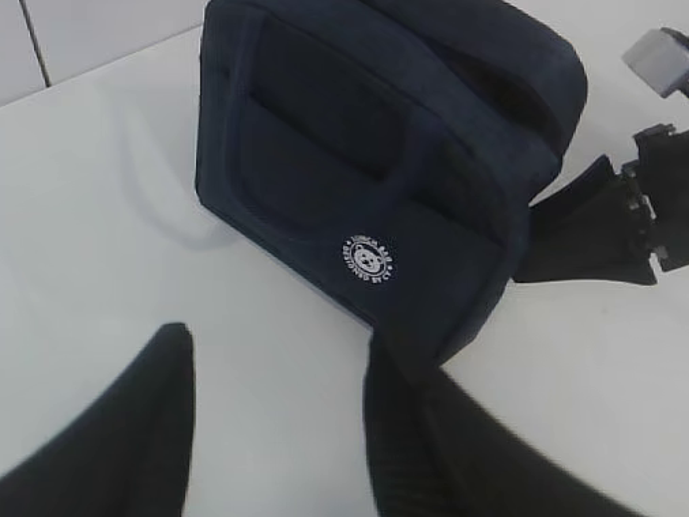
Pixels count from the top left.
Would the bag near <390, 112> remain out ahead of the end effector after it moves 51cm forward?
no
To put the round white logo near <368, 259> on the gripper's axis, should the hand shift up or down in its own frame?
down
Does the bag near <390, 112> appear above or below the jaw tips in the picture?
above
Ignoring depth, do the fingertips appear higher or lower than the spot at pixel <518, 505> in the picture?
higher
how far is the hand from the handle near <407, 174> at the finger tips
24cm
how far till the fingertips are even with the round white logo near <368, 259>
27cm
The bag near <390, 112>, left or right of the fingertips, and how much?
6cm to the right
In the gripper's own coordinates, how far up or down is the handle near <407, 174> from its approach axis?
4cm down
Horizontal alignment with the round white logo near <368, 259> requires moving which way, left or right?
right
